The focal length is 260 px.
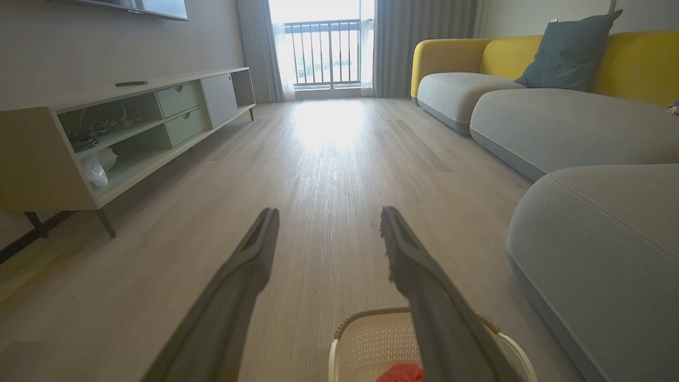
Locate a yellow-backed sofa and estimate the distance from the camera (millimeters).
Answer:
(556, 117), 989 millimeters

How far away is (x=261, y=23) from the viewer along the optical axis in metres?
2.962

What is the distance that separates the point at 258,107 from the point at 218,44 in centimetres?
77.8

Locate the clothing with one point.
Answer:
(401, 374)

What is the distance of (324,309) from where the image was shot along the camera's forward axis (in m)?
0.662

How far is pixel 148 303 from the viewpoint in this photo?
70.6 cm

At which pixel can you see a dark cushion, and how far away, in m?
(569,51), 1.354 m

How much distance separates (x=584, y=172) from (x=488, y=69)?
7.137 feet

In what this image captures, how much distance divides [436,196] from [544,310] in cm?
62.3

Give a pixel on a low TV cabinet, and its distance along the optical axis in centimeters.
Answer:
(127, 133), 101.6 centimeters

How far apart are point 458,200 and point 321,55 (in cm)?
290.7

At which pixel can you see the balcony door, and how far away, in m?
(329, 51), 3.301 m

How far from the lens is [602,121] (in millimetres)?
841

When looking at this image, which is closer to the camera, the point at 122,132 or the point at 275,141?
the point at 122,132

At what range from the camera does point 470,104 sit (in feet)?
5.404

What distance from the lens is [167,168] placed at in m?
1.549

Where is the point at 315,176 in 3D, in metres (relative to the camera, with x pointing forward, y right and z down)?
(1.359, -0.115, -0.038)

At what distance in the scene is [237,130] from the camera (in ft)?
7.295

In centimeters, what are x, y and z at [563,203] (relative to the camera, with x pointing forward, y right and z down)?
(49.4, 44.1, 3.9)

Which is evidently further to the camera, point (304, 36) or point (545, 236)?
point (304, 36)

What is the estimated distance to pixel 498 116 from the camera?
1333 millimetres

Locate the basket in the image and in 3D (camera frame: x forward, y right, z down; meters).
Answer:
[371, 339], at (0.497, 0.065, 0.300)

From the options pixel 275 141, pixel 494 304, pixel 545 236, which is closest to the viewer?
pixel 545 236
